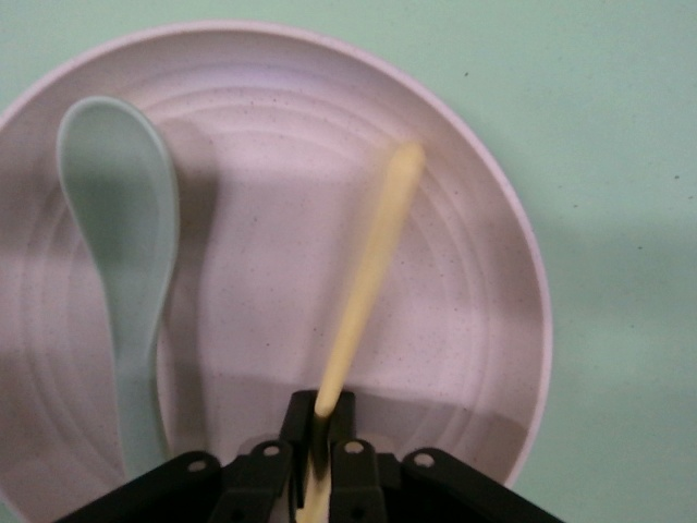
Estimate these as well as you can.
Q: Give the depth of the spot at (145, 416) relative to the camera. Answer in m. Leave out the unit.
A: 0.154
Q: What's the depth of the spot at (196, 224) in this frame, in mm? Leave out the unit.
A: 149
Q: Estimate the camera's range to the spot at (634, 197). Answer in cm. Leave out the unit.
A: 14.1
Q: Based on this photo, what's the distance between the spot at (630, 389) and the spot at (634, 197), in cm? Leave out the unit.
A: 6.9
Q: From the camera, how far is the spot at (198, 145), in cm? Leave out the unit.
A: 14.5
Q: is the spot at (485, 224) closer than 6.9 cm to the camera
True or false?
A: false
